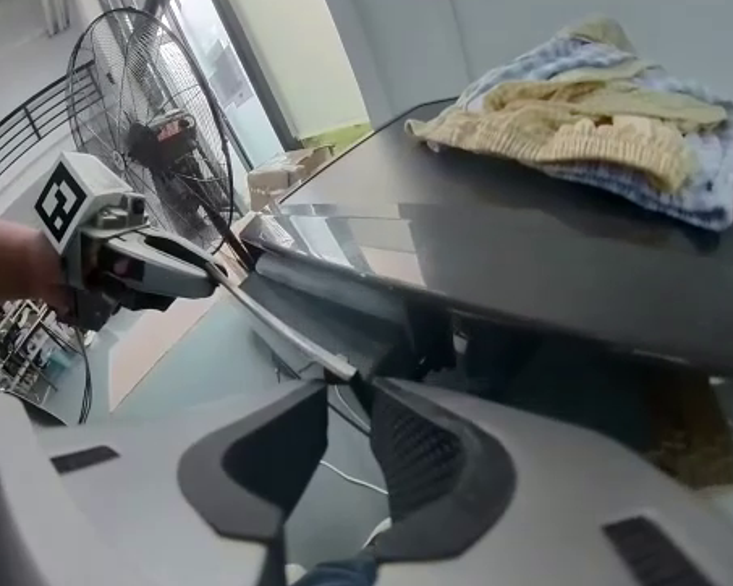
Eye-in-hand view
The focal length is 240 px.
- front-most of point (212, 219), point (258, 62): point (212, 219)
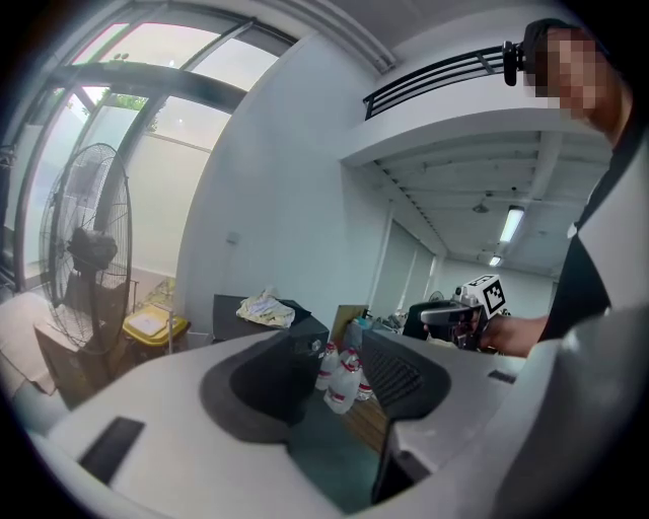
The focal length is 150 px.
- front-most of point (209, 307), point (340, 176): point (209, 307)
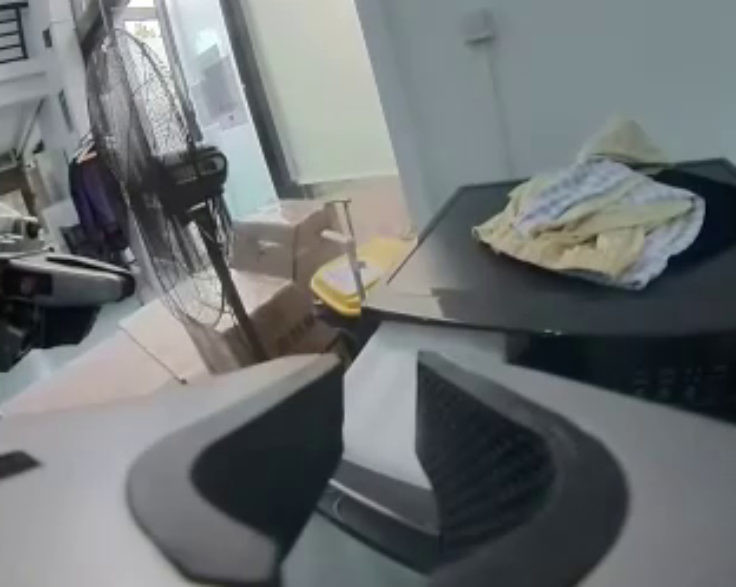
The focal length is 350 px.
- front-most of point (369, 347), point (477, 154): point (369, 347)
